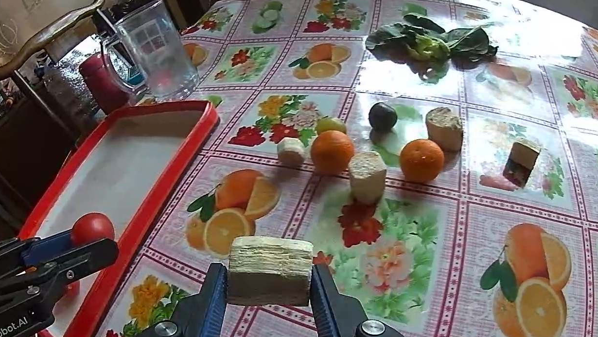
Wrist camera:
In reality, the beige cut chunk at (268, 269) is 3.1 cm wide.
In this image, the depth of the red tomato at (92, 227) is roughly 17.1 cm.
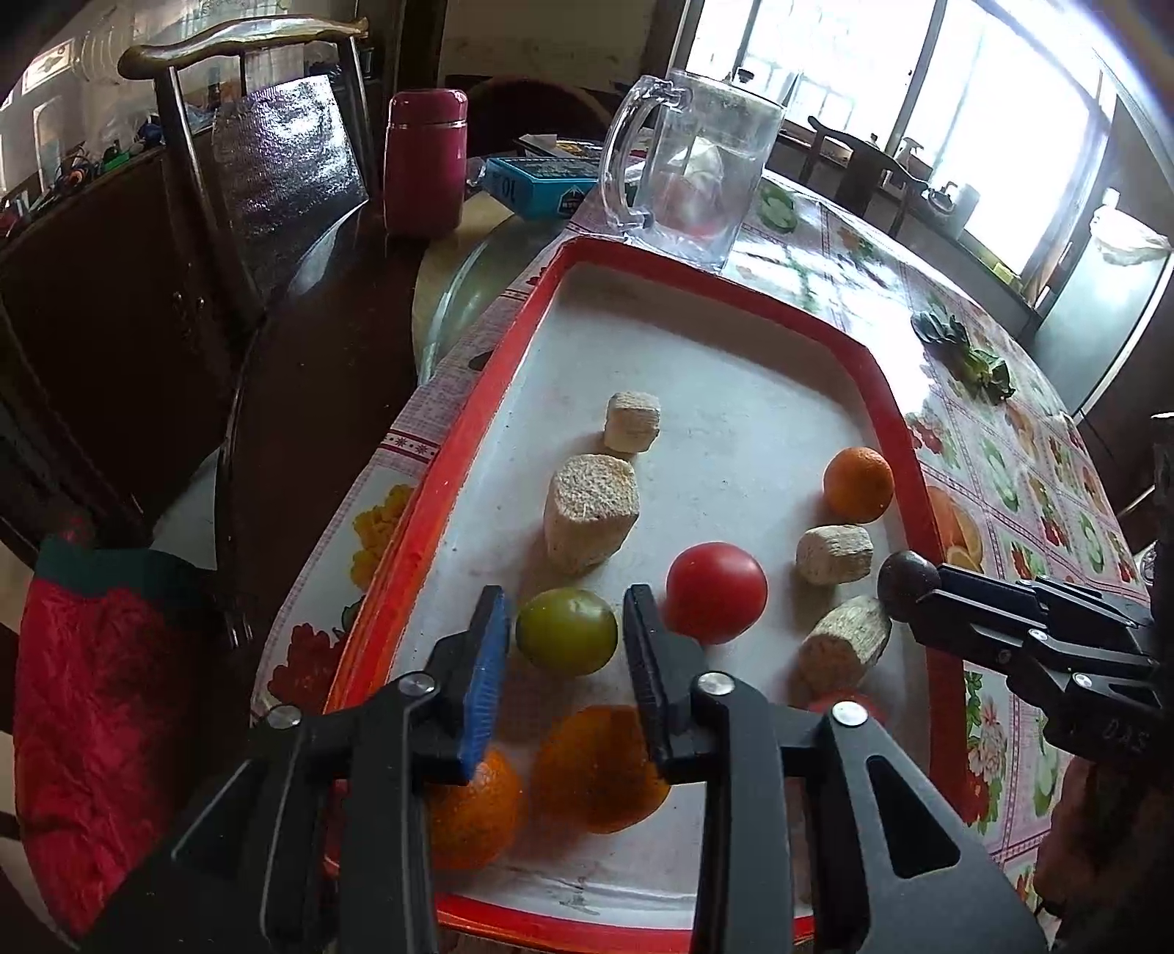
In reality, the green fruit is 2.7 cm wide.
In this image, the depth of the red-rimmed tray is roughly 23.0 cm.
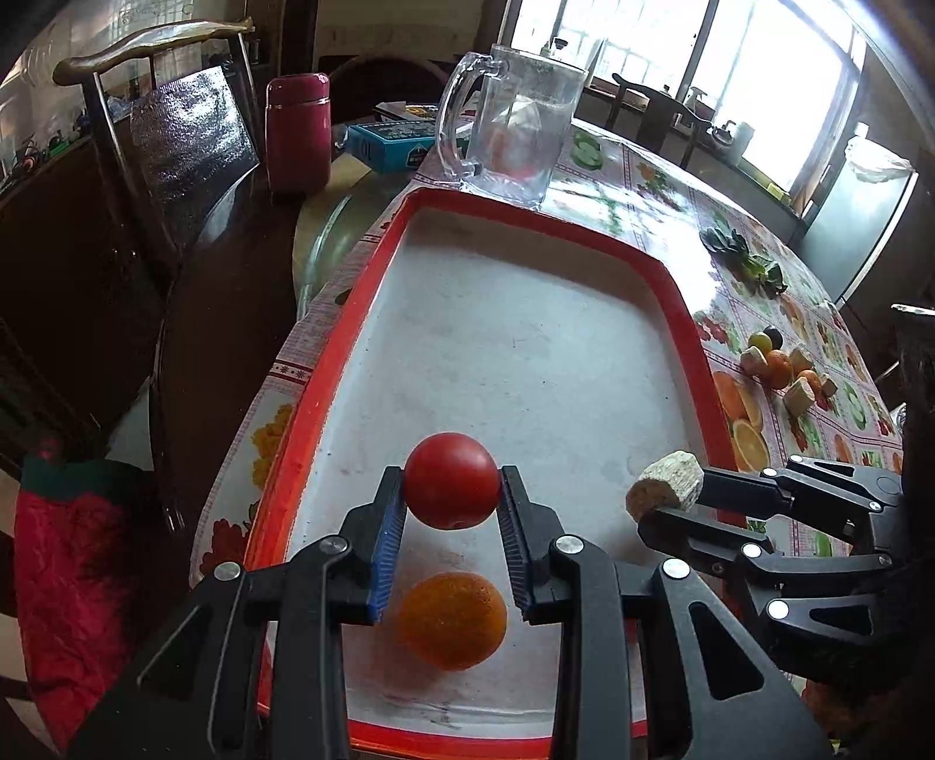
In reality, the red tomato is 3.0 cm wide.
In this image, the depth of the red tomato is roughly 10.5 cm.
